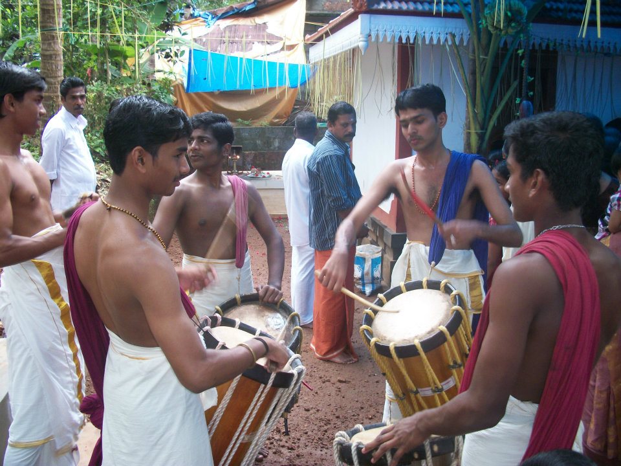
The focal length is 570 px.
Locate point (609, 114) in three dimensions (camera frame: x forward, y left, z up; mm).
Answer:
(6973, -3656, 1446)

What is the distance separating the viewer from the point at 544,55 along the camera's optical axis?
684 cm

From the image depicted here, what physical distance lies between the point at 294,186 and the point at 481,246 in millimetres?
2737

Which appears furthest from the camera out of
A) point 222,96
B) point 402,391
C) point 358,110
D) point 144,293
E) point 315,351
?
point 222,96

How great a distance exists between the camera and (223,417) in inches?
90.3

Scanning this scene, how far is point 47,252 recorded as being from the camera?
2938mm

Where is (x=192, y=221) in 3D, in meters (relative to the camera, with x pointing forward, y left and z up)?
(3.50, 0.73, 0.07)

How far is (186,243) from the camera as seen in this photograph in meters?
3.55

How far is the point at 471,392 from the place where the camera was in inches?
69.2

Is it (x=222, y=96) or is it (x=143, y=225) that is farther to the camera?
(x=222, y=96)

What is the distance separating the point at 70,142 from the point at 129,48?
5.17 meters

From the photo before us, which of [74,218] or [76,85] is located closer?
[74,218]

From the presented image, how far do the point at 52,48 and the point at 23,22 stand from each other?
4.46m

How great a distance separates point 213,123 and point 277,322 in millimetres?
1327

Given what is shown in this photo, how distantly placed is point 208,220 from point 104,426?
1659 mm

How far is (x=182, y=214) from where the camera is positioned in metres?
3.52

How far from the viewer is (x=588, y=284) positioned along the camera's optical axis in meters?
1.65

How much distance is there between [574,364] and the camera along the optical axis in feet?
5.49

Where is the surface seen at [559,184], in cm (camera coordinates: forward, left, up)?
(171, -75, 15)

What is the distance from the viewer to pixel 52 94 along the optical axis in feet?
22.5

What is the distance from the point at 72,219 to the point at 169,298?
0.57 meters

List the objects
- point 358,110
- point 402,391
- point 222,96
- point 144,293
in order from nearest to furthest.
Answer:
point 144,293 → point 402,391 → point 358,110 → point 222,96

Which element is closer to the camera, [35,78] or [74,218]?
[74,218]
